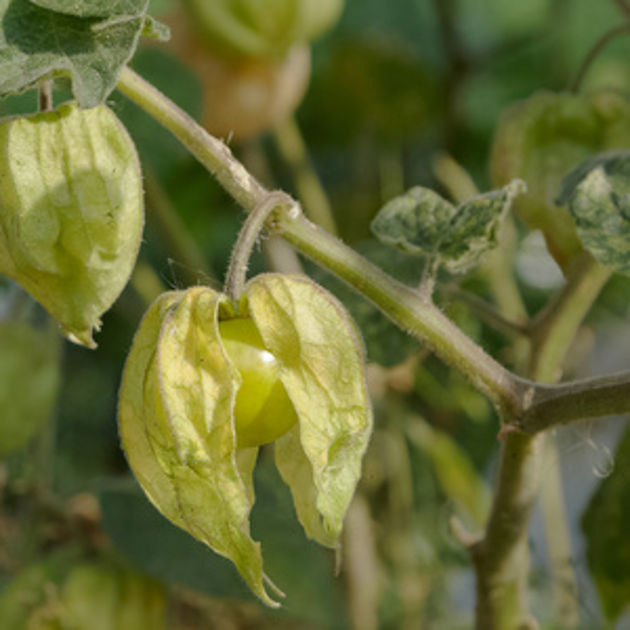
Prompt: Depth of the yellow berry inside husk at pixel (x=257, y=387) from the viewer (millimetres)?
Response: 207 millimetres

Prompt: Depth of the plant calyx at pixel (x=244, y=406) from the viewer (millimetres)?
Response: 206 millimetres

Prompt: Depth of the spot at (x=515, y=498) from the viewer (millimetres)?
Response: 230 millimetres

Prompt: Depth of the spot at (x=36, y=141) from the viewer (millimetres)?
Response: 212 millimetres

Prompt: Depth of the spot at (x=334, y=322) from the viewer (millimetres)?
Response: 204 millimetres

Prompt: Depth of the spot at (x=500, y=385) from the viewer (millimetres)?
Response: 209 millimetres

